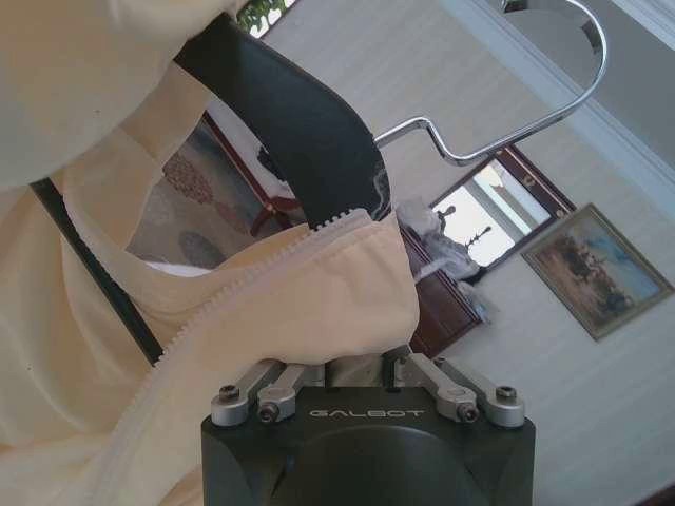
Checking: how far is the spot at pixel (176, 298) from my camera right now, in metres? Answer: Around 0.180 metres.
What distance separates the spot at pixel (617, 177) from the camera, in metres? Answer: Around 2.996 metres.
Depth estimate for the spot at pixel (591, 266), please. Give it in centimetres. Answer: Around 300.3 centimetres.
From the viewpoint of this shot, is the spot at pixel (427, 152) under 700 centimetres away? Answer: Yes.
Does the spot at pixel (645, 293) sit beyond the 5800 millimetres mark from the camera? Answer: No.
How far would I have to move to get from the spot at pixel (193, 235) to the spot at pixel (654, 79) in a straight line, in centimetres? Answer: Around 279.9 centimetres.
